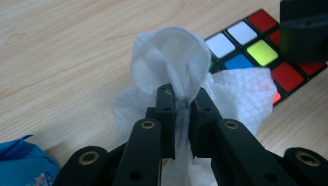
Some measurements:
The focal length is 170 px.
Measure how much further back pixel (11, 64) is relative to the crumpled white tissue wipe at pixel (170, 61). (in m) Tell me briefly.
0.074 m more distance.
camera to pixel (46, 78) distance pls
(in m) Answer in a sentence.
It's roughly 0.157 m from the lens.
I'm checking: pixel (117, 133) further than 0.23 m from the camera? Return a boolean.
False
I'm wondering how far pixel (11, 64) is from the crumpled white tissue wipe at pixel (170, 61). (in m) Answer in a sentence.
The distance is about 0.170 m.
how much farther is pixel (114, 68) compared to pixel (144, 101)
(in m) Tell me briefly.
Close to 0.048 m.
